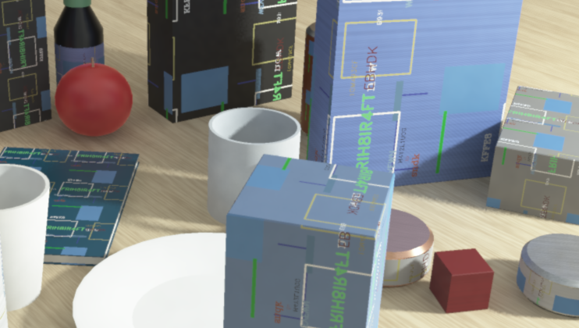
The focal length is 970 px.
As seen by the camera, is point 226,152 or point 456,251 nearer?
point 456,251

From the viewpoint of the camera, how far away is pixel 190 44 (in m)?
1.063

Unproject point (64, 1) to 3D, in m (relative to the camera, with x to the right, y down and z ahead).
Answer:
(-0.245, -0.176, 1.054)

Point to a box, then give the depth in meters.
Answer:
[550,156], 0.908 meters

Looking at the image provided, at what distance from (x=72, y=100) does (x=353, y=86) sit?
0.987 ft

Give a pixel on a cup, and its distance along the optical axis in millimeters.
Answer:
[19,226], 716 millimeters

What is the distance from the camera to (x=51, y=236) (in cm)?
83.7

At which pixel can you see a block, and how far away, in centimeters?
(461, 280), 76.8 centimeters

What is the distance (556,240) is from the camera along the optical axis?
826 mm

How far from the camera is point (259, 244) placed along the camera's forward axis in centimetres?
49.9

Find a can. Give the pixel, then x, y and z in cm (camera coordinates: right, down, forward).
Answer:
(570,275), at (22.7, 9.0, 77.7)

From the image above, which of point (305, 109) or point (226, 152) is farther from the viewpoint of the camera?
point (305, 109)

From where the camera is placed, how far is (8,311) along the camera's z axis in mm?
752

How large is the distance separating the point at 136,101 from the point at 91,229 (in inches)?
12.64

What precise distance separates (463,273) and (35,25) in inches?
21.15

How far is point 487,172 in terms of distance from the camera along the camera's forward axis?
100.8cm

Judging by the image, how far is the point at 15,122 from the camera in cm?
105.3

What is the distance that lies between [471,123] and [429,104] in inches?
2.20

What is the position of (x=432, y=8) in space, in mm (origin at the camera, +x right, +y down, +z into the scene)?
(134, -145, 903)

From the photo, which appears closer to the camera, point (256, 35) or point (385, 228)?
point (385, 228)

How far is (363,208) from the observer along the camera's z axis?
20.00 inches
